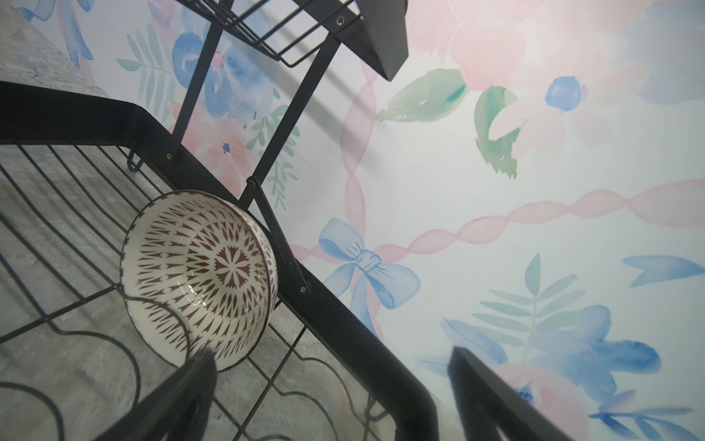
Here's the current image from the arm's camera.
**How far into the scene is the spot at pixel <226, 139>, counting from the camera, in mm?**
338

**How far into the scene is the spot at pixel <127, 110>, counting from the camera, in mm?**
254

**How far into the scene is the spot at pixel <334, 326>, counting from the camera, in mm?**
255

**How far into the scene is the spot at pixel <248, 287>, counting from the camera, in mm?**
190

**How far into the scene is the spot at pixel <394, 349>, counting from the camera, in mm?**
352

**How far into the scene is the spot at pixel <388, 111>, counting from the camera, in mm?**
277

